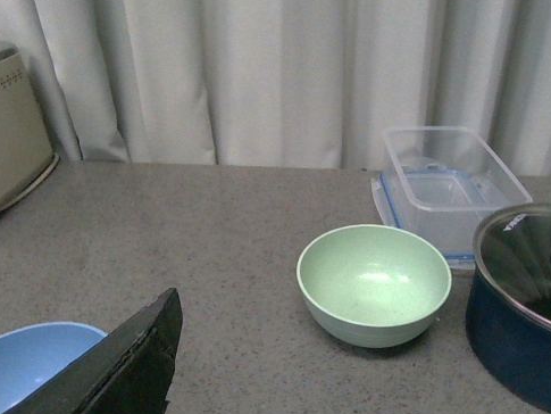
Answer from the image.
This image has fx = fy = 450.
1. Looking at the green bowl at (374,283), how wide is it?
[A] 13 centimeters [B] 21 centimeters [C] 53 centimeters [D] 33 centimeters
A
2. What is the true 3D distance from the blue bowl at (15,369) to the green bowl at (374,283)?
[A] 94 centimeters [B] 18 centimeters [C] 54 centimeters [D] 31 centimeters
D
